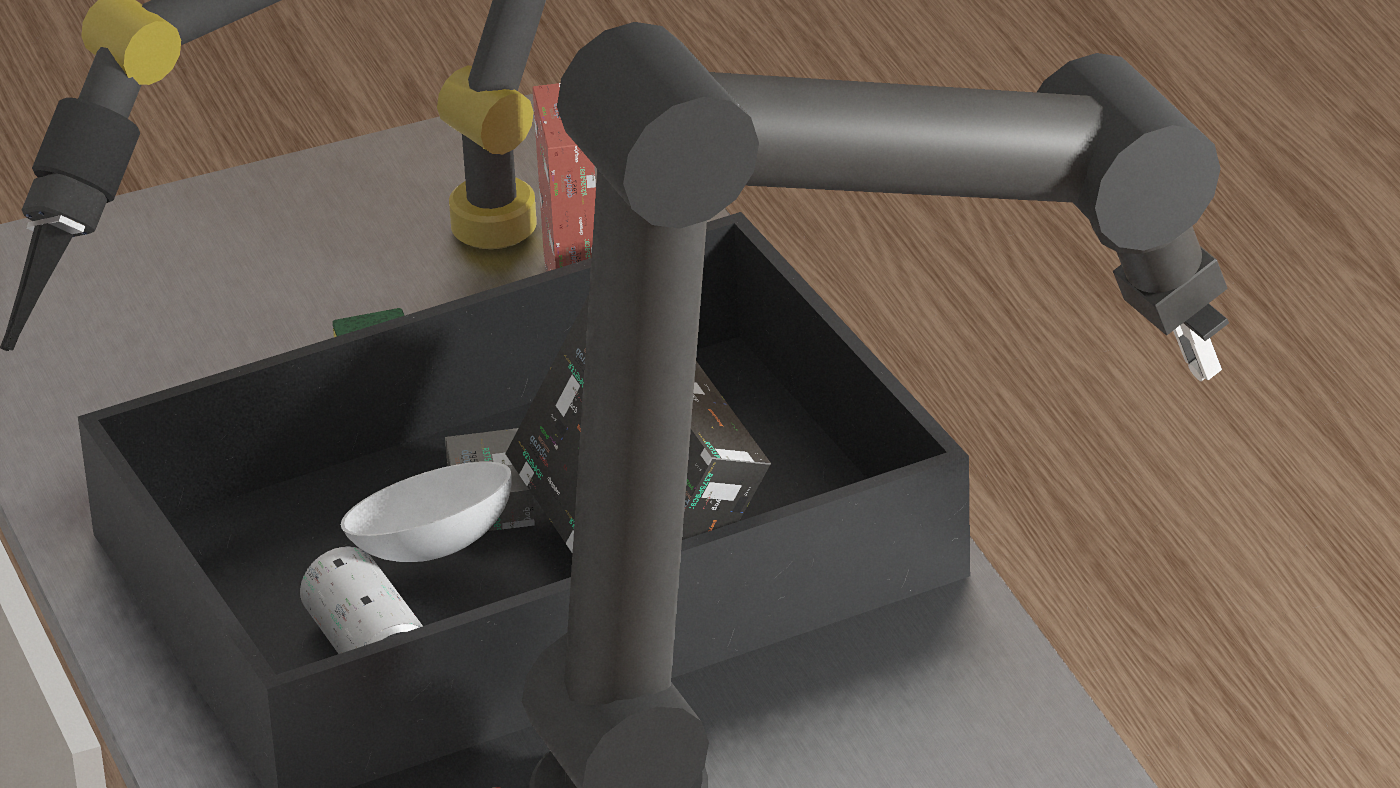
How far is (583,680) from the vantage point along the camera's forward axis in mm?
3812

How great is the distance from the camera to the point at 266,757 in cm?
393.3

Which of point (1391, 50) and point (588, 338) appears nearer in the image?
point (588, 338)

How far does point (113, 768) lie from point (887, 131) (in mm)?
1614

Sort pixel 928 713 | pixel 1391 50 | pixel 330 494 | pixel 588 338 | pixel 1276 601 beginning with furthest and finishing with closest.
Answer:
pixel 1391 50 > pixel 1276 601 > pixel 330 494 > pixel 928 713 > pixel 588 338

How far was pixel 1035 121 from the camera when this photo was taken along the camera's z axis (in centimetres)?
368.7

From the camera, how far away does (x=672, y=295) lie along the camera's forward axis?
3.625 m

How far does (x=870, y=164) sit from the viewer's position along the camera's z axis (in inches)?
142.90

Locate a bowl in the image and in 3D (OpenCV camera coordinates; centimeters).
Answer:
(430, 512), at (-21.8, 9.6, 417.5)

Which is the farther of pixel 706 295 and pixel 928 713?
pixel 706 295

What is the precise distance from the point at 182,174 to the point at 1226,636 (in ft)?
4.657

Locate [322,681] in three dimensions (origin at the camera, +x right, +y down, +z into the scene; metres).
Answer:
(-0.285, 0.217, 3.892)

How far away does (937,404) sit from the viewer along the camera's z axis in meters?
5.411

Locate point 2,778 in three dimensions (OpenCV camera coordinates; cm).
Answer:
(-51.8, 28.6, 383.4)

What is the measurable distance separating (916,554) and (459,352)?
0.448m

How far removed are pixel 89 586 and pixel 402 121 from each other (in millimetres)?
1789

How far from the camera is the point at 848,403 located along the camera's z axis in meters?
4.241

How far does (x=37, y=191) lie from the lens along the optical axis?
4280 millimetres
